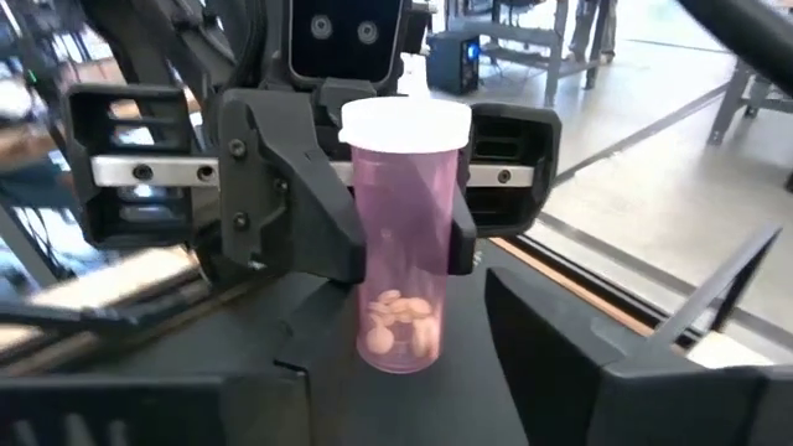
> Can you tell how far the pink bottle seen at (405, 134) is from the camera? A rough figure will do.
I'd estimate 77 mm.
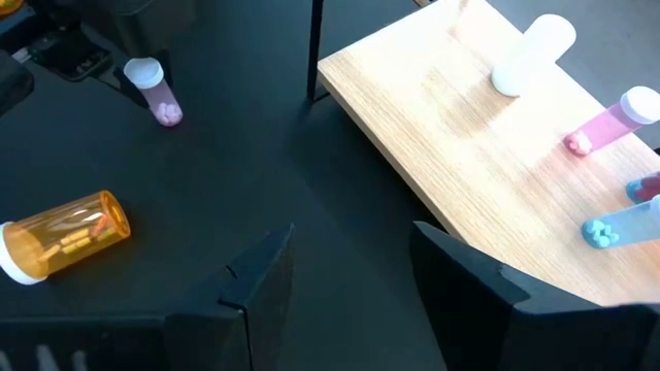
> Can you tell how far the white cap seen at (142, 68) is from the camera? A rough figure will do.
I'd estimate 244 mm.
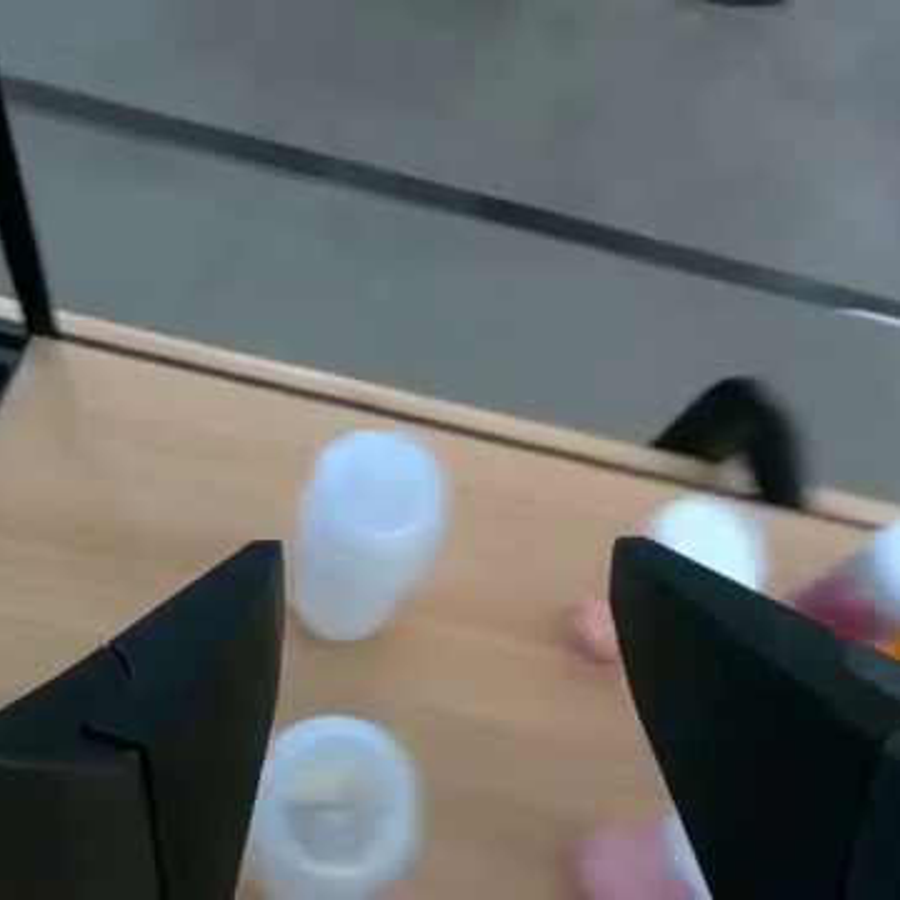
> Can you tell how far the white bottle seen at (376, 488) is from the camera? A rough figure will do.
I'd estimate 181 mm.
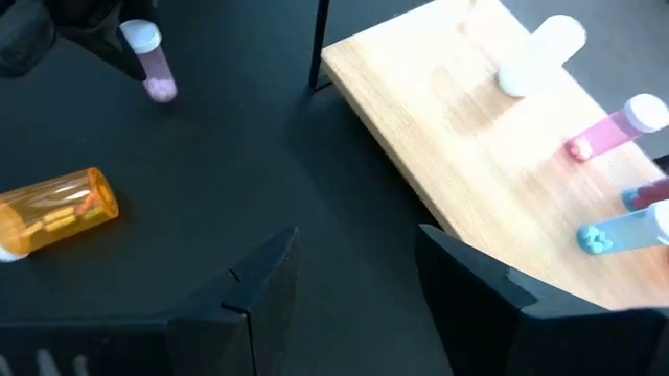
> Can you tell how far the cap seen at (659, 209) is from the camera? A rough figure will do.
I'd estimate 203 mm.
